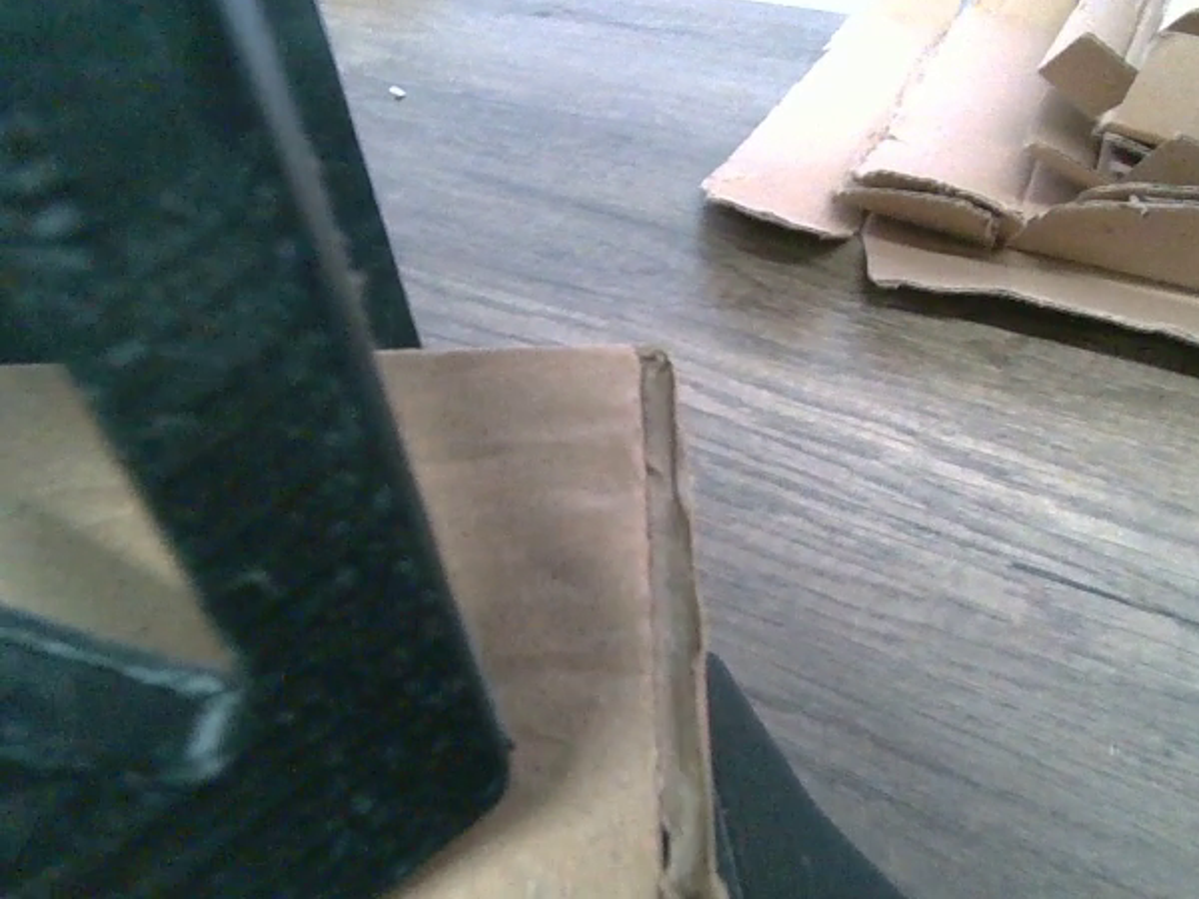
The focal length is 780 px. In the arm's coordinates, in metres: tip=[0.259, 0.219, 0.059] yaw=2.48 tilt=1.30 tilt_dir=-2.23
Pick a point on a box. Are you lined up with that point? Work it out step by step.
Box: pixel (544, 450)
Spot straight below the gripper: (647, 857)
Gap right in the picture ≈ -0.010 m
Gap up in the picture ≈ 0.006 m
Picture right, in the arm's axes = (cos(yaw), sin(yaw)) = (cos(2.48), sin(2.48)) = (-0.789, 0.614)
Picture up, in the arm's axes = (-sin(yaw), cos(yaw)) = (-0.614, -0.789)
Move = gap right × picture right + gap up × picture up = -0.010 × (-0.789, 0.614) + 0.006 × (-0.614, -0.789) = (0.004, -0.011) m
Target = tip + move = (0.259, 0.219) + (0.004, -0.011) = (0.263, 0.208) m
Distance to move = √(0.004² + (-0.011)²) = 0.012 m
Lined up (within 0.02 m)? 0.012 < 0.02, so yes
